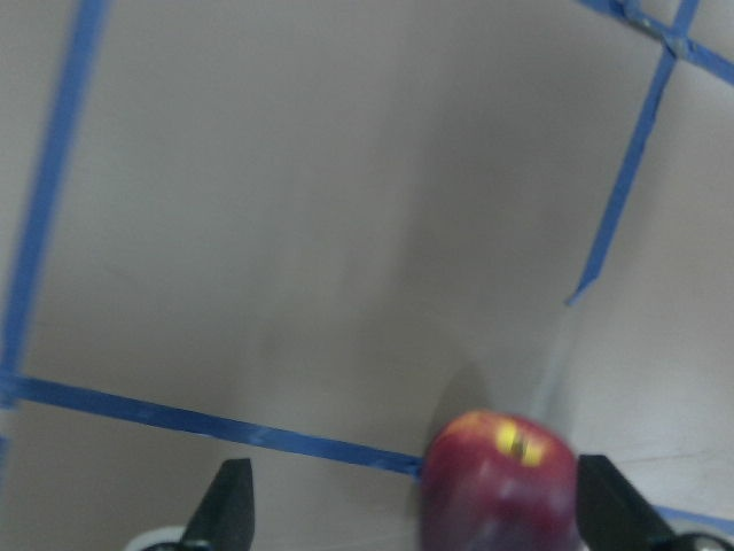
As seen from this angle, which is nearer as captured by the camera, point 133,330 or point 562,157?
point 133,330

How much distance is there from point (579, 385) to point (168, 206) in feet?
0.763

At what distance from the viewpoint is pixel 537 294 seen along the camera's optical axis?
0.280 metres

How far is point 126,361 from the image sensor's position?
0.239 metres

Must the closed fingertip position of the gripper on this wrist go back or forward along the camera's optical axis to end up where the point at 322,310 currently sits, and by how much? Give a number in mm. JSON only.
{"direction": "forward", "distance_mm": 96}

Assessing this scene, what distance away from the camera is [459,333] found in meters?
0.274

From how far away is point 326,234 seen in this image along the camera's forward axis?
25.0cm

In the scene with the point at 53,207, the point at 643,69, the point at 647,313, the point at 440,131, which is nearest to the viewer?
the point at 53,207

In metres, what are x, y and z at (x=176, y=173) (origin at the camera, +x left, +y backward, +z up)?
(0.084, -0.231, 0.045)

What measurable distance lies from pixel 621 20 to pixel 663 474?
258 millimetres

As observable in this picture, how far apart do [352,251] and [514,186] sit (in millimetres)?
89

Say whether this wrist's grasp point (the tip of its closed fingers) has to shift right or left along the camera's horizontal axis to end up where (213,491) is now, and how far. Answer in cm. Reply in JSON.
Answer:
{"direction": "left", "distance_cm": 5.0}

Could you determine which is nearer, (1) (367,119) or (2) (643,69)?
(1) (367,119)

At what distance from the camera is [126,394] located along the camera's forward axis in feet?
0.793

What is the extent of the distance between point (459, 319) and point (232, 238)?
11.9cm

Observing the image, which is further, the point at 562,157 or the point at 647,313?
the point at 647,313

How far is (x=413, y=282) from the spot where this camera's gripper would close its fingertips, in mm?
118

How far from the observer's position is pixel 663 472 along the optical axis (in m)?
0.318

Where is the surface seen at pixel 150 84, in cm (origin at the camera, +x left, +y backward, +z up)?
(9.2, -22.3, 8.1)

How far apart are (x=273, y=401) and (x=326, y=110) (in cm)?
13.9

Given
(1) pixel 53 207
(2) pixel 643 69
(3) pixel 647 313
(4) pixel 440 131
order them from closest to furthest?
(1) pixel 53 207 < (4) pixel 440 131 < (2) pixel 643 69 < (3) pixel 647 313

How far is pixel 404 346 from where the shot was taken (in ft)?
0.879

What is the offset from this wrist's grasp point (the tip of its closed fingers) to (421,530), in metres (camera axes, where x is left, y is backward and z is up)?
(-0.015, -0.123, -0.077)

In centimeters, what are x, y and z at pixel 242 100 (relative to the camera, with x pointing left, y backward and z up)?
(5.6, -23.3, 7.7)

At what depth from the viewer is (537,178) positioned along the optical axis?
270 millimetres

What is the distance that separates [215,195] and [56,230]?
67mm

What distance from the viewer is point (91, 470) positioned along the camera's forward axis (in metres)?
0.243
